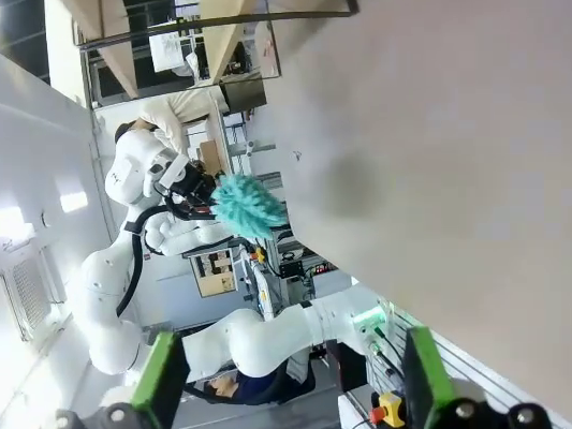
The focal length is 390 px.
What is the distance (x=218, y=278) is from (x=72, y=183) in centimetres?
281.7

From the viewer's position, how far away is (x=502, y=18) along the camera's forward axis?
0.830 feet

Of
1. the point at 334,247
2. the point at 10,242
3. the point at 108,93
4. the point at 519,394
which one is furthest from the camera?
the point at 108,93

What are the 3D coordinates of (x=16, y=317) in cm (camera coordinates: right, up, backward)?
(-221.3, -82.4, -254.6)

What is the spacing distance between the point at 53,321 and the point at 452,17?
3.929 m

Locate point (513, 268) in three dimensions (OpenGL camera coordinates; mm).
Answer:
(210, -48, -312)

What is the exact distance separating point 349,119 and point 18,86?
4.319 m

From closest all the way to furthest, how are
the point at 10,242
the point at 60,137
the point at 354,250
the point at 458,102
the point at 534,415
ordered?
the point at 534,415 → the point at 458,102 → the point at 354,250 → the point at 10,242 → the point at 60,137

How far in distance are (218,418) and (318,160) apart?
4361 millimetres

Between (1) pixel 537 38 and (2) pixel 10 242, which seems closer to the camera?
(1) pixel 537 38

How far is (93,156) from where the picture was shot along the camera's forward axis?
5.956 meters

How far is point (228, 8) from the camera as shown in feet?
1.581

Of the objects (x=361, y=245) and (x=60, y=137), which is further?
(x=60, y=137)

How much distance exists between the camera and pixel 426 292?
472 mm

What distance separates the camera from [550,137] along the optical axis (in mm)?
244

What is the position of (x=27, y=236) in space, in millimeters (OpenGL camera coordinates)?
(-2474, -186, -3120)

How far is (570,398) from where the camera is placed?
24.5cm

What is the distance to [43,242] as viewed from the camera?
11.378 feet

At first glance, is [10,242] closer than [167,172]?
No

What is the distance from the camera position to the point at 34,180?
3547 mm

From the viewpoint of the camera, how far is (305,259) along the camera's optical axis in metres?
2.713

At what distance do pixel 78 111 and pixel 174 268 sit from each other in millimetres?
3373

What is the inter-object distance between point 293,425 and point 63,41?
19.316 ft
